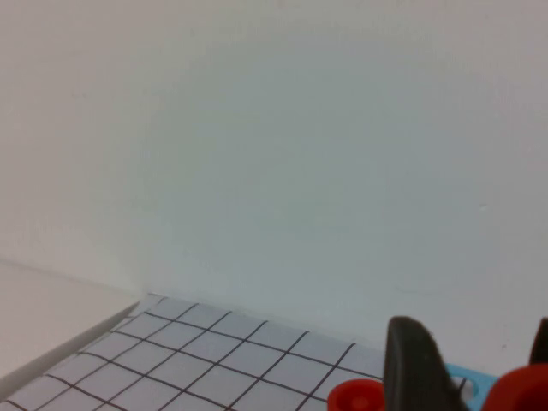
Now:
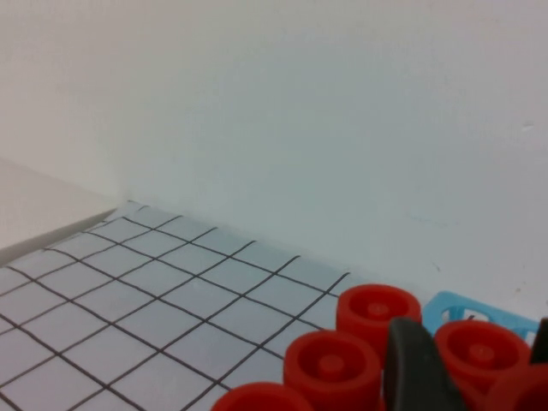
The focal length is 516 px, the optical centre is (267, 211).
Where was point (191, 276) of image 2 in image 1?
[211, 364]
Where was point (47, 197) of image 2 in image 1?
[74, 299]
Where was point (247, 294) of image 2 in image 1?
[264, 377]
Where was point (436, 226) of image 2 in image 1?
[423, 295]
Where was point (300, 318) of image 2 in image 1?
[314, 395]
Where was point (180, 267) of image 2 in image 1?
[201, 357]
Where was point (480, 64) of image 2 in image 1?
[434, 157]
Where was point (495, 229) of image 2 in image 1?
[473, 294]
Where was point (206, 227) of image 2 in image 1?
[221, 312]
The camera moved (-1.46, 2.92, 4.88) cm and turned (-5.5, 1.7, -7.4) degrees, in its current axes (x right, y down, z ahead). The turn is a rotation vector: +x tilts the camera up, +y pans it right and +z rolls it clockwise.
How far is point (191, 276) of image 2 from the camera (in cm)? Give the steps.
Same point in image 1: (211, 364)
Lens distortion: small
Corrected for the turn = (211, 364) rotated by (5.5, -1.7, 7.4) degrees = (181, 303)
Disparity in y = 303 - 276 = 27 px
Pixels from centre = 303 - 211 = 92 px
Depth = (focal length * move down - pixels from centre * move ahead) / disparity = (516 * 2.92 - 92 * 4.88) / 27 = (1506.72 - 448.96) / 27 = 1057.76 / 27 = 39.2 cm
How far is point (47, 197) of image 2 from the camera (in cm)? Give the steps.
Same point in image 1: (74, 299)
Lens distortion: small
Corrected for the turn = (74, 299) rotated by (5.5, -1.7, 7.4) degrees = (52, 223)
Disparity in y = 223 - 197 = 26 px
Pixels from centre = 223 - 211 = 12 px
Depth = (focal length * move down - pixels from centre * move ahead) / disparity = (516 * 2.92 - 12 * 4.88) / 26 = (1506.72 - 58.56) / 26 = 1448.16 / 26 = 55.7 cm
